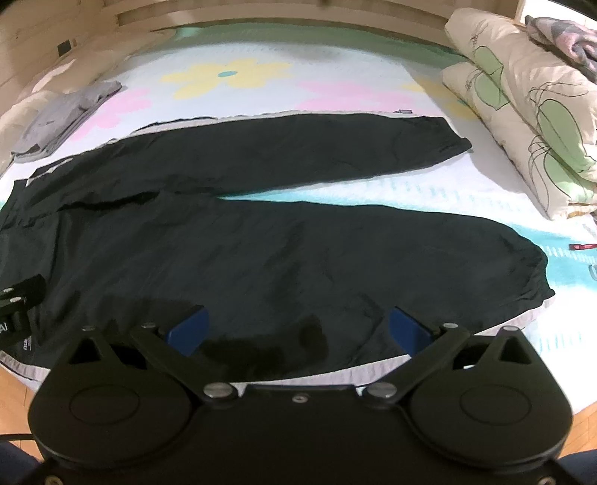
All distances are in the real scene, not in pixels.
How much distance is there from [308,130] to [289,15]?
926mm

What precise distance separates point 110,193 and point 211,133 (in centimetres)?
15.1

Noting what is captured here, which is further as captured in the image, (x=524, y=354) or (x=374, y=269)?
(x=374, y=269)

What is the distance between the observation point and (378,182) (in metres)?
0.335

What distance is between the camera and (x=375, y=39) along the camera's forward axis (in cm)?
83.3

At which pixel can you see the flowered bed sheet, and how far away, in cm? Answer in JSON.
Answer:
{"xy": [336, 77], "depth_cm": 55.5}

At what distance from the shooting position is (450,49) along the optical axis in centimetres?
85.0

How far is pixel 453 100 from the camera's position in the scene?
556 mm

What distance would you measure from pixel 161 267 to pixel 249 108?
1.110 feet

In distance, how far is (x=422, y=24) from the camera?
79.1 cm

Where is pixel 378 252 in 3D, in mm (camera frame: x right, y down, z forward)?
(72, 5, 267)

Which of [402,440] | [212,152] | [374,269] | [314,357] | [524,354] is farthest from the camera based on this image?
[212,152]

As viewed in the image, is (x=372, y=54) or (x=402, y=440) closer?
(x=402, y=440)

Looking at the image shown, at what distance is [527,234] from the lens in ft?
0.987

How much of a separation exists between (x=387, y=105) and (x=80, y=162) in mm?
551

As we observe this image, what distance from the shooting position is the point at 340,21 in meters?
0.846

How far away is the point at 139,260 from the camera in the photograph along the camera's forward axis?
0.782ft

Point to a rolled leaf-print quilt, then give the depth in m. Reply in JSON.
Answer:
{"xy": [522, 100], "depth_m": 0.330}

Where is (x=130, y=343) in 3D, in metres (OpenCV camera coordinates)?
(-0.056, 0.031, 0.074)
